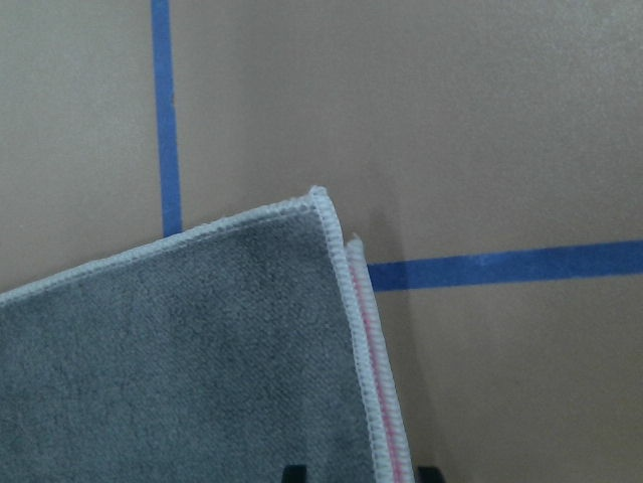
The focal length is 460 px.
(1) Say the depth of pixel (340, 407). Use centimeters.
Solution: 16.5 centimeters
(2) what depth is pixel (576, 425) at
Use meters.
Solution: 0.142 meters
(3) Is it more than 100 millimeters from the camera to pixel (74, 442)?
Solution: yes
